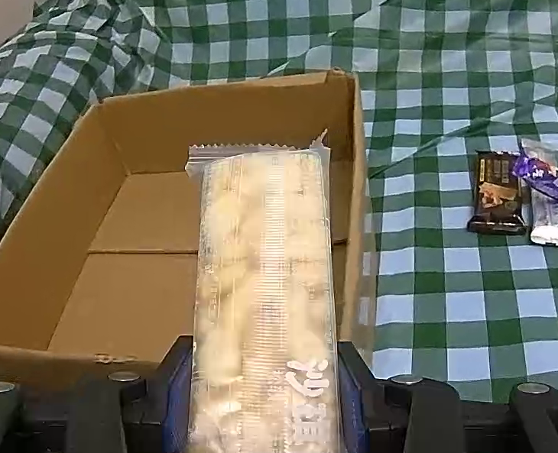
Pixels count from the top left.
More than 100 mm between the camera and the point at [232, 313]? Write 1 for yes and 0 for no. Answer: 1
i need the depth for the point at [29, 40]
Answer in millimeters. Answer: ~709 mm
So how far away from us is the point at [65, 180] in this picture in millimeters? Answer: ~519 mm
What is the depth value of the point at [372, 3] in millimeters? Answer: ~733 mm
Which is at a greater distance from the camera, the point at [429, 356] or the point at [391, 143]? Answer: the point at [391, 143]
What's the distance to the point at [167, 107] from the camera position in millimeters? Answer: ~582 mm
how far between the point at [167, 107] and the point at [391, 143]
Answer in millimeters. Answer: ~255 mm
